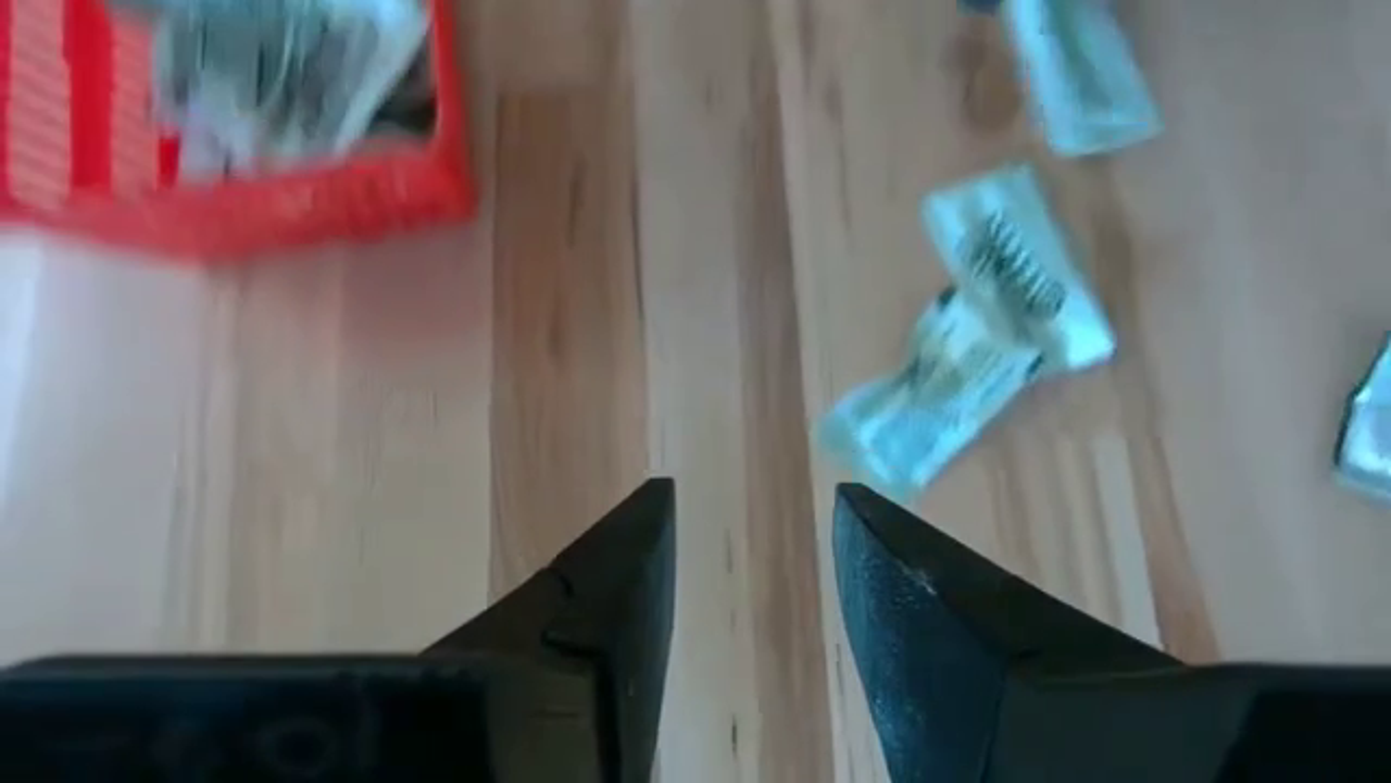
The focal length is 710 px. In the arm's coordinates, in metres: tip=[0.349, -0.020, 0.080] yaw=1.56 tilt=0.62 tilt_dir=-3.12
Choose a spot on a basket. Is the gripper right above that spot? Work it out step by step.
Basket: pixel (90, 162)
Going straight down, the gripper lands at: (748, 551)
Error right in the image ≈ -0.170 m
Error up in the image ≈ 0.097 m
Image right, in the arm's axes = (cos(yaw), sin(yaw)) = (cos(1.56), sin(1.56)) = (0.011, 1.000)
Image up, in the arm's axes = (-sin(yaw), cos(yaw)) = (-1.000, 0.011)
Move = error right × image right + error up × image up = -0.170 × (0.011, 1.000) + 0.097 × (-1.000, 0.011) = (-0.099, -0.169) m
Target = tip + move = (0.349, -0.020) + (-0.099, -0.169) = (0.250, -0.189) m
Distance to move = √((-0.099)² + (-0.169)²) = 0.196 m
Lined up (within 0.02 m)? 0.196 ≥ 0.02, so no
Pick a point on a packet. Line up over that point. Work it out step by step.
Packet: pixel (1094, 105)
Going straight down, the gripper lands at: (748, 551)
Error right in the image ≈ 0.108 m
Error up in the image ≈ 0.131 m
Image right, in the arm's axes = (cos(yaw), sin(yaw)) = (cos(1.56), sin(1.56)) = (0.011, 1.000)
Image up, in the arm's axes = (-sin(yaw), cos(yaw)) = (-1.000, 0.011)
Move = error right × image right + error up × image up = 0.108 × (0.011, 1.000) + 0.131 × (-1.000, 0.011) = (-0.130, 0.109) m
Target = tip + move = (0.349, -0.020) + (-0.130, 0.109) = (0.219, 0.089) m
Distance to move = √((-0.130)² + 0.109²) = 0.170 m
Lined up before moving (within 0.02 m)? 0.170 ≥ 0.02, so no
